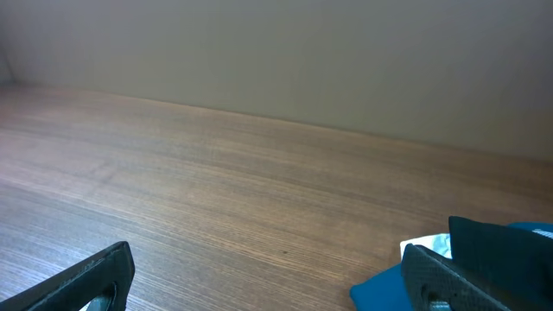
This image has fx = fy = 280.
1. Does the black fabric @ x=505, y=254 lie left or right of the jaws? Answer in a sentence.
With respect to the fingers, the black fabric is located on the right.
2. How far to go forward till I'm level with the black fabric, in millimeters? No need to be exact. Answer in a sentence.
The remaining forward travel before the fingers are even with the black fabric is 141 millimetres.
